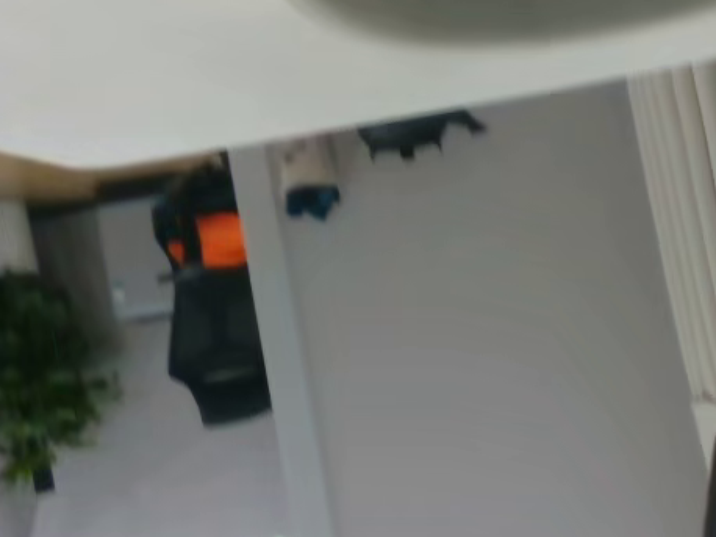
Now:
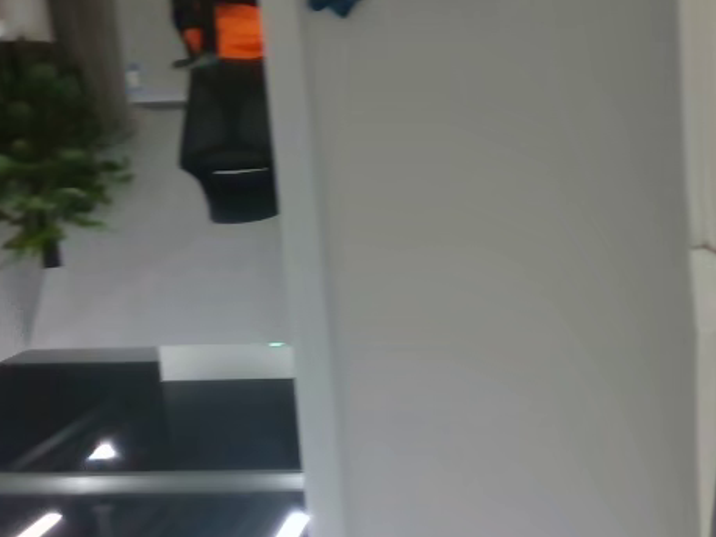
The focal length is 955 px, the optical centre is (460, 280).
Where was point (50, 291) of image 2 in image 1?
[43, 518]
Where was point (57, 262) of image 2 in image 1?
[50, 486]
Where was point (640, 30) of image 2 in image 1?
[608, 199]
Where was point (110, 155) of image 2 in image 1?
[99, 373]
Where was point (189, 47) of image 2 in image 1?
[173, 261]
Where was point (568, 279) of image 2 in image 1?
[573, 449]
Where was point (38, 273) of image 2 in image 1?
[31, 500]
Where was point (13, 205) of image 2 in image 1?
[3, 434]
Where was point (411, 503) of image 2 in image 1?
out of view
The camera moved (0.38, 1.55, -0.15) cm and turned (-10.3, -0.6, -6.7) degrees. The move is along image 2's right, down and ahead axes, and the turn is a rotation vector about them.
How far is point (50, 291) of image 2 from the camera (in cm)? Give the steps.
In image 1: (43, 518)
Lens distortion: small
Without the rotation = (43, 518) rotated by (10.3, 0.6, 6.7) degrees = (50, 294)
Parallax in y = 294 - 291 = 3 px, too small to triangulate
Depth by eye: about 511.4 cm
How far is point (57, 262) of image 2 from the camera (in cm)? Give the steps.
In image 1: (50, 486)
Lens distortion: small
Without the rotation = (50, 486) rotated by (10.3, 0.6, 6.7) degrees = (58, 264)
Parallax in y = 264 - 262 = 2 px, too small to triangulate
Depth by eye: about 505.5 cm
